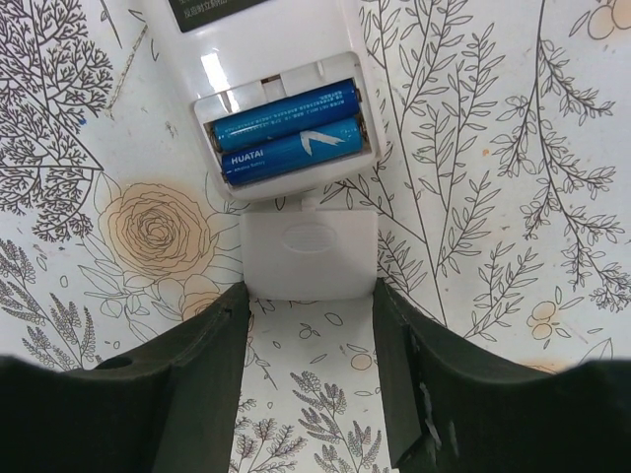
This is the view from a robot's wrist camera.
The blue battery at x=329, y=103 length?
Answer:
4.5 cm
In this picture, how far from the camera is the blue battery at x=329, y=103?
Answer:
10.9 cm
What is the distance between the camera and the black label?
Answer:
9.6 cm
